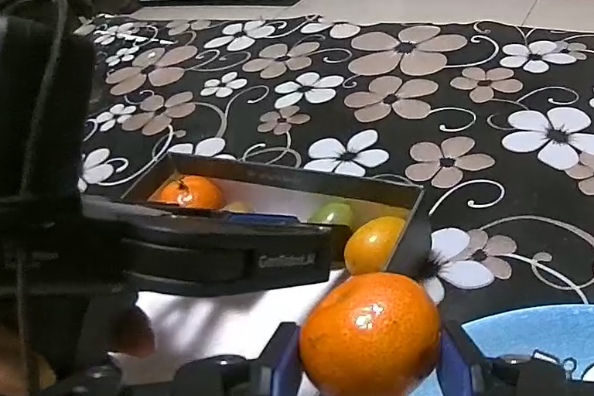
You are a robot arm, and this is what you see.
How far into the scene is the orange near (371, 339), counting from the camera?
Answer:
12.4 centimeters.
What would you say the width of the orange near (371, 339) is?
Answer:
3.4 centimeters.
